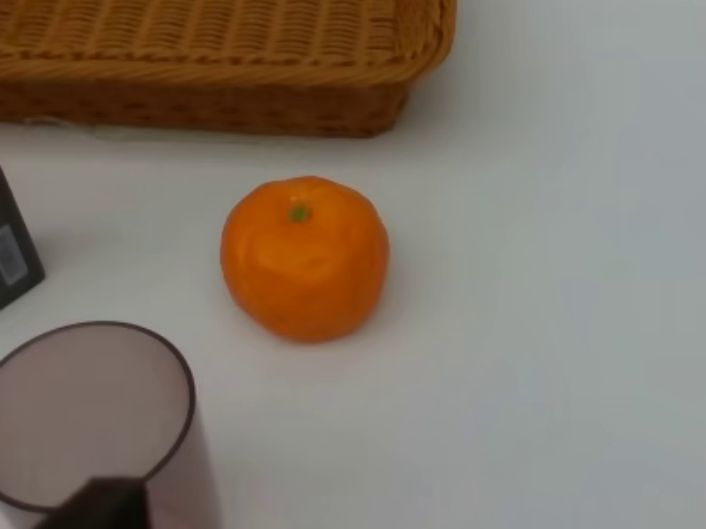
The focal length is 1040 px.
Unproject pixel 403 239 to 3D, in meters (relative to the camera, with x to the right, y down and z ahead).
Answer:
(0.025, -0.012, 0.508)

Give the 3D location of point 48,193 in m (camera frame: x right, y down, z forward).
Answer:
(-0.151, -0.035, 0.532)

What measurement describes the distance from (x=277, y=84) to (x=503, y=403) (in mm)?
183

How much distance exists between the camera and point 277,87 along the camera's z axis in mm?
510

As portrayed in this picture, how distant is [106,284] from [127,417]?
0.130 m

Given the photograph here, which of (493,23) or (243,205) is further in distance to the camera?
(493,23)

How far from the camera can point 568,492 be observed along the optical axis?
0.418 m

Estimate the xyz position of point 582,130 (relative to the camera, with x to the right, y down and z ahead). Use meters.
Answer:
(0.124, -0.073, 0.556)

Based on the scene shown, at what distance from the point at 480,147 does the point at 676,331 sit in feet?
0.483

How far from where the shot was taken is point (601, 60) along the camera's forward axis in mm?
594

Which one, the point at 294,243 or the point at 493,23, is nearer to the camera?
the point at 294,243

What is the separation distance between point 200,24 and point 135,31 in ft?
0.120

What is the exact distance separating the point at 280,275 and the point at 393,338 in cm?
6.8

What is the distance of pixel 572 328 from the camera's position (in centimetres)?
47.0

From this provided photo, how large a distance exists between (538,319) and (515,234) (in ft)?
0.174

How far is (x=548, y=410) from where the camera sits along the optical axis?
44.3 cm

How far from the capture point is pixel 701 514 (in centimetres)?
40.9

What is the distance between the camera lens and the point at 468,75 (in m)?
0.586

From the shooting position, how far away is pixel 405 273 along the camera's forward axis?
493 millimetres

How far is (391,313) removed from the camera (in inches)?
18.85

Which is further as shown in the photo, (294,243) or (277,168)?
(277,168)
